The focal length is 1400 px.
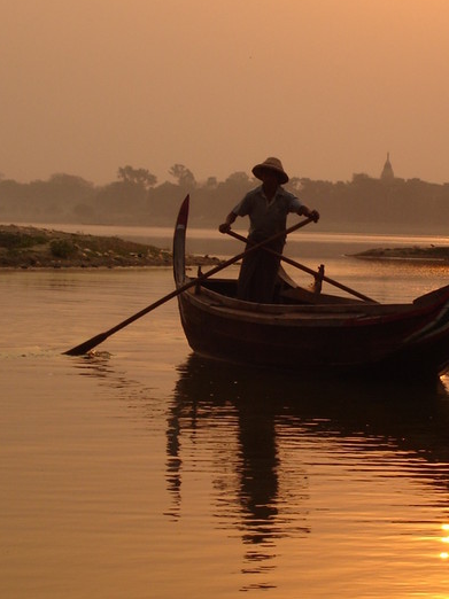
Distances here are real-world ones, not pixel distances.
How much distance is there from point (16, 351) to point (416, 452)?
8.78 metres

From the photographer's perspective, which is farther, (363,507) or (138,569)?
(363,507)

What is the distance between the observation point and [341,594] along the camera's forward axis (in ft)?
22.8

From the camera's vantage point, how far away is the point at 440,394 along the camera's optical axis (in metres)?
16.4

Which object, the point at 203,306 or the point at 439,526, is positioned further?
the point at 203,306

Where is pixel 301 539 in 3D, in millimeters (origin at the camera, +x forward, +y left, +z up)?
(8284, -457, -1427)

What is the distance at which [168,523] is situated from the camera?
8703 mm

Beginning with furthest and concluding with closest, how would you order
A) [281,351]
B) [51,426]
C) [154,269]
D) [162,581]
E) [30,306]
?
[154,269], [30,306], [281,351], [51,426], [162,581]

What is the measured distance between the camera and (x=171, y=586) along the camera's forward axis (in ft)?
23.3

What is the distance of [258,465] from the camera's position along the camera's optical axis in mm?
11211

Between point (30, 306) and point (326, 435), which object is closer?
point (326, 435)

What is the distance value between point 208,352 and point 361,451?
23.0 feet

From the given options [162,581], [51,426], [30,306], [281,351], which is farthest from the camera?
[30,306]

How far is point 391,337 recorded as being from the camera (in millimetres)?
15347

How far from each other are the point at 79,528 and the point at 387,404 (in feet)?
24.2

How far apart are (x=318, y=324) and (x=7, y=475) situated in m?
6.15

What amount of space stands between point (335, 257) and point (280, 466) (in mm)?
61412

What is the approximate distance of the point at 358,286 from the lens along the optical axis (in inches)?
1631

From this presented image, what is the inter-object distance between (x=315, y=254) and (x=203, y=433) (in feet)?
211

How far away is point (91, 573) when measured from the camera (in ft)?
24.0

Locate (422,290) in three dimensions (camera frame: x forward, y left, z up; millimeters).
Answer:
(39936, -5675, 245)

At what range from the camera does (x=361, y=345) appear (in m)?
15.6

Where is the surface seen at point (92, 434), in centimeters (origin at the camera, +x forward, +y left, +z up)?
(1252, 117, -120)
